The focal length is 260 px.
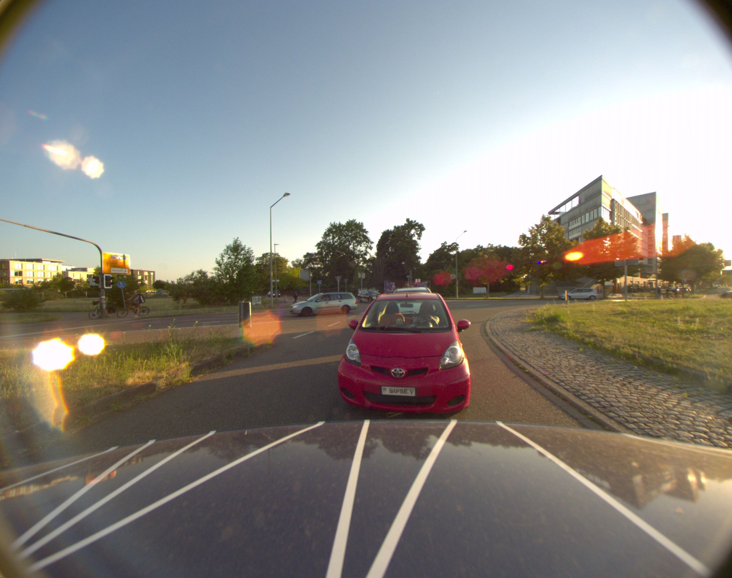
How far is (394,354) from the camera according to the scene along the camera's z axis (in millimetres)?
3108

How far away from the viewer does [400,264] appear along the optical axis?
51725 mm

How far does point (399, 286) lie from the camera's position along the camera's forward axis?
51228 mm

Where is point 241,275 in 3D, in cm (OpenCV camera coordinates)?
(-1453, -189, 2970)

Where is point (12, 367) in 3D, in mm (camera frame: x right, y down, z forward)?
(-7307, 1562, 5296)

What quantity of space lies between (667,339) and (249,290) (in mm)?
32165

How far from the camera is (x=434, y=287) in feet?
186

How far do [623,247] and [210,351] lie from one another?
2066 inches

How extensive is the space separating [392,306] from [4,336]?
18.3m

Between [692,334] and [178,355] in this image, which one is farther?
[692,334]

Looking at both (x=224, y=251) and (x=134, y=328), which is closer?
(x=134, y=328)

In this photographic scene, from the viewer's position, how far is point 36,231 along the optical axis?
1442 centimetres

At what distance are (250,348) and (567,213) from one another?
10092 cm

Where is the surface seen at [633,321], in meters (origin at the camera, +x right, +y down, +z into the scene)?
(9.38, 1.06, 9.08)

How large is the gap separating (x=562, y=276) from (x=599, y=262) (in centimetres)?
656

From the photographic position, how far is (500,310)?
1770cm

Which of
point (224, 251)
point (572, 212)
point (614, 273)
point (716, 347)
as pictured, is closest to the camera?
point (716, 347)

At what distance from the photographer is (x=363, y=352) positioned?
328 centimetres

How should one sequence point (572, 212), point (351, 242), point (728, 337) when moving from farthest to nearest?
point (572, 212)
point (351, 242)
point (728, 337)

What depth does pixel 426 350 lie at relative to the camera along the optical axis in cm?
318

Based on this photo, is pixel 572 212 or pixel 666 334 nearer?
pixel 666 334

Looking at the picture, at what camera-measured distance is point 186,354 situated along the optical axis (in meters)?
6.17

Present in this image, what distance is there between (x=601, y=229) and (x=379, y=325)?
50.9 metres
